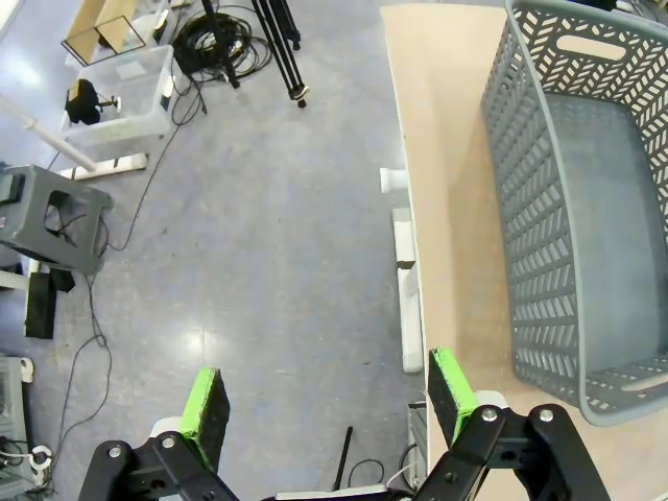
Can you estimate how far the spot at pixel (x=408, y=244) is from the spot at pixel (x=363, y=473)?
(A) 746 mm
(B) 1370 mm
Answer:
(A)
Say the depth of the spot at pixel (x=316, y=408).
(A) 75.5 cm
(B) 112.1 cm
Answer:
(B)
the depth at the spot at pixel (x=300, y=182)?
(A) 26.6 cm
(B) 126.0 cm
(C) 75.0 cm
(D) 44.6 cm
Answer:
(B)
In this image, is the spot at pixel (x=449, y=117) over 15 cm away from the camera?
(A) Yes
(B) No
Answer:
(A)
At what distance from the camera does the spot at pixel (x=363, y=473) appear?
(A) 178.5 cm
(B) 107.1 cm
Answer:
(B)
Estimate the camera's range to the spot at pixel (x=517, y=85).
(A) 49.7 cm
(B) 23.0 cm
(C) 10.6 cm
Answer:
(B)
